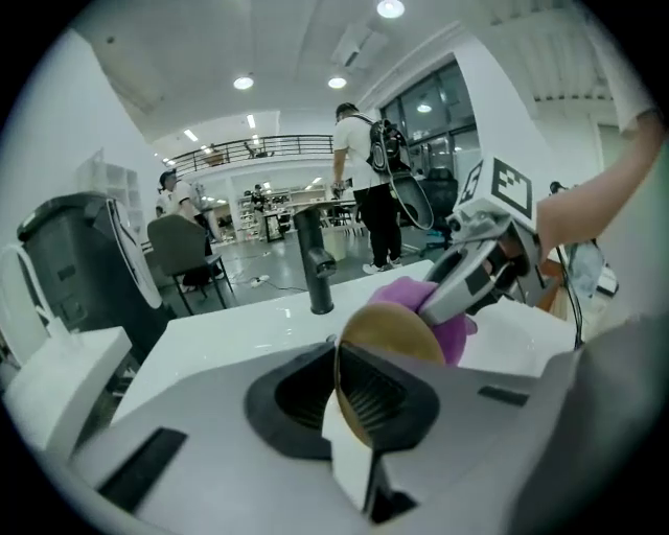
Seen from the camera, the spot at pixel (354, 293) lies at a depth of 31.9 centimetres.
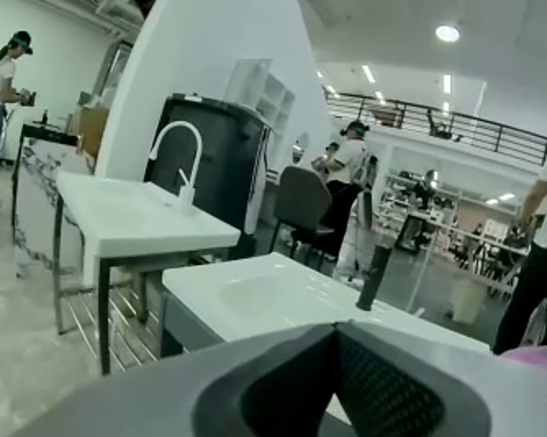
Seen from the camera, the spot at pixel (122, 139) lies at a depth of 124.5 centimetres.
